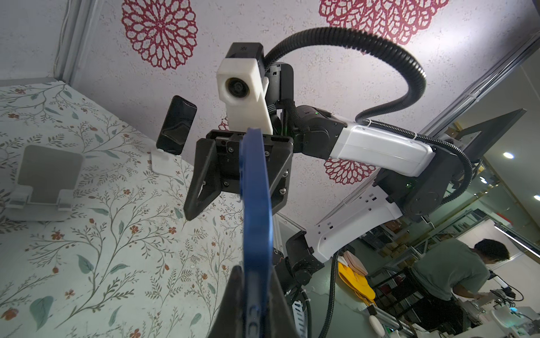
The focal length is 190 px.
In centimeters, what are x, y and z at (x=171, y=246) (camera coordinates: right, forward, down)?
(-17.0, 39.5, 15.5)

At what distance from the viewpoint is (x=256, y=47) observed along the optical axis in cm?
15.5

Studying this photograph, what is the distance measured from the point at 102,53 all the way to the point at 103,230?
20.12 inches

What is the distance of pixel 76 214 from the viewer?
324 mm

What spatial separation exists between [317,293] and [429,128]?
2.055 ft

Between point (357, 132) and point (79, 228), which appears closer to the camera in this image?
point (357, 132)

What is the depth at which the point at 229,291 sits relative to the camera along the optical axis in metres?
0.066

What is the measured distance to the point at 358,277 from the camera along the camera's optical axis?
2.585 feet

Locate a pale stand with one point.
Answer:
(44, 175)

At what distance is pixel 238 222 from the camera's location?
58.9cm

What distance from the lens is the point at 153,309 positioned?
30.0cm

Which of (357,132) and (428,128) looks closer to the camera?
(357,132)

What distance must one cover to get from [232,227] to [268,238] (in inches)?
20.41

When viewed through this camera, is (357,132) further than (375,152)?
No

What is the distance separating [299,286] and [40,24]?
34.09 inches

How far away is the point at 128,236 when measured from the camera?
356 millimetres

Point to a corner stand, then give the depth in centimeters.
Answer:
[163,159], 56.0 centimeters

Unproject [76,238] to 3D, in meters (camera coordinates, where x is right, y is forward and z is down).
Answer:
(-0.283, 0.302, 0.106)

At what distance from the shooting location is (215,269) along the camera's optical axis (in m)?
0.422
